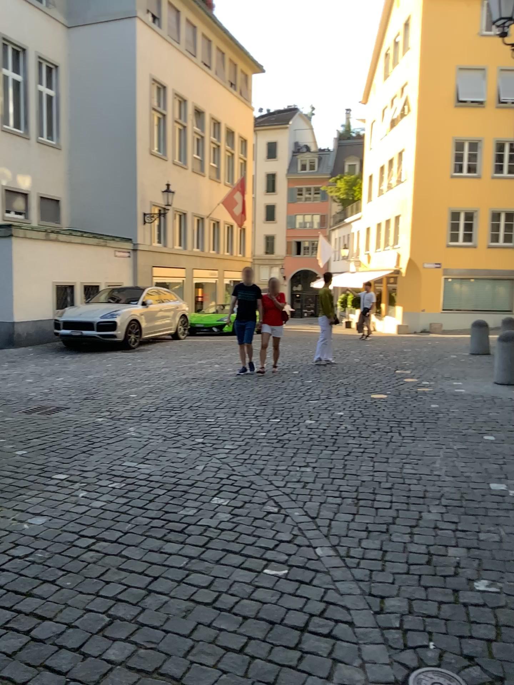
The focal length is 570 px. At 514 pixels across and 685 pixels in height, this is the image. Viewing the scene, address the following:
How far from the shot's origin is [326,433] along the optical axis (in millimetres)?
4977

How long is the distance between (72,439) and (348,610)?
3175 mm

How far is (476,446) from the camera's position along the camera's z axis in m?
4.45

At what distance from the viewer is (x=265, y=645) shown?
6.74 feet

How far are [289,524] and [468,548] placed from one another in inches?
36.3

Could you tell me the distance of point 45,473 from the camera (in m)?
3.88

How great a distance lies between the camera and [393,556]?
274 centimetres

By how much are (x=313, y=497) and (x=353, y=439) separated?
1.36m

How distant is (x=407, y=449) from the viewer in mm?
4449

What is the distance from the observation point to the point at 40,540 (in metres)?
2.83

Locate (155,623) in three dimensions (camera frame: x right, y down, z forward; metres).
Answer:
(-0.38, 1.09, 2.14)

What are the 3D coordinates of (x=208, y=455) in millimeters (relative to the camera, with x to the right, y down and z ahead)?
(-366, 932, 4414)

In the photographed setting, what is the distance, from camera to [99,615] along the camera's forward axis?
2.19 m

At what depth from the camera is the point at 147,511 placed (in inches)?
128

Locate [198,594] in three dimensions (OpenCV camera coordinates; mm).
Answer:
(-240, 1077, 2361)

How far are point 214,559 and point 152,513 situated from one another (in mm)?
661
